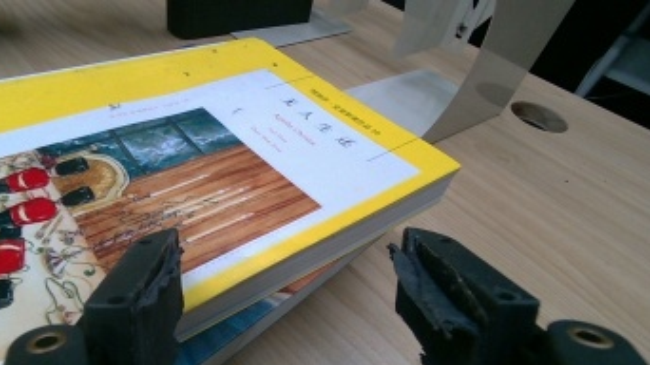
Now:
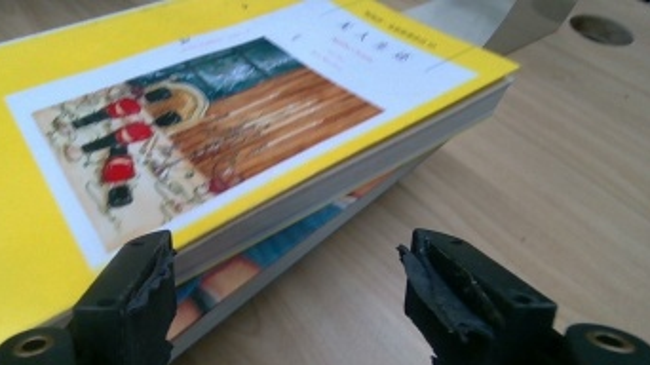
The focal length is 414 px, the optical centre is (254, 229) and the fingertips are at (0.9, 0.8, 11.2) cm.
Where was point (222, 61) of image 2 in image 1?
[152, 132]
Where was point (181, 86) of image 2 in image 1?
[101, 158]
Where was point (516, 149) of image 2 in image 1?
[466, 230]
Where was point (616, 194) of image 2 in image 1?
[565, 281]
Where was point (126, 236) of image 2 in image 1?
out of view
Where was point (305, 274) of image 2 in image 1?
out of view
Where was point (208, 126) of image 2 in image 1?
[123, 208]
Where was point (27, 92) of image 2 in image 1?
out of view
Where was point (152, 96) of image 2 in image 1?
[65, 167]
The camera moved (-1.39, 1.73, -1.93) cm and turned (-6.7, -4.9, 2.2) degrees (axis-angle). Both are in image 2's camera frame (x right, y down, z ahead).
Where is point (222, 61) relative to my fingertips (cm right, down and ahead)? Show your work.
Same point in image 1: (152, 132)
Lens distortion: small
Without the rotation = (152, 132) rotated by (6.7, 4.9, -2.2) degrees = (181, 85)
Shift in x = 181 - 222 = -41 px
Pixels from centre = 181 - 254 = -73 px
Depth = (focal length · move right - pixels from centre · move ahead) / shift = (414 · (-1.39) - (-73) · (-1.93)) / (-41) = (-575.46 - 140.89) / (-41) = -716.35 / (-41) = 17.5 cm
Right of the camera = (x - centre x) · depth / focal length = (222 - 254) · 17.5 / 414 = -1.4 cm
Down from the camera = (y - centre y) · depth / focal length = (61 - 229) · 17.5 / 414 = -7.1 cm
From the fingertips = (right, down, depth) - fingertips = (-1.4, -7.1, 17.5) - (0.9, 0.8, 11.2) = (-2.3, -7.9, 6.3) cm
Between the fingers? no
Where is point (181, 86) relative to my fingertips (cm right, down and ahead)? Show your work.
Same point in image 1: (101, 158)
Lens distortion: small
Without the rotation = (101, 158) rotated by (6.7, 4.9, -2.2) degrees = (133, 115)
Shift in x = 133 - 181 = -48 px
Pixels from centre = 133 - 254 = -121 px
Depth = (focal length · move right - pixels from centre · move ahead) / shift = (414 · (-1.39) - (-121) · (-1.93)) / (-48) = (-575.46 - 233.53) / (-48) = -808.99 / (-48) = 16.9 cm
Right of the camera = (x - centre x) · depth / focal length = (181 - 254) · 16.9 / 414 = -3.0 cm
Down from the camera = (y - centre y) · depth / focal length = (86 - 229) · 16.9 / 414 = -5.8 cm
From the fingertips = (right, down, depth) - fingertips = (-3.0, -5.8, 16.9) - (0.9, 0.8, 11.2) = (-3.9, -6.6, 5.7) cm
Between the fingers? no
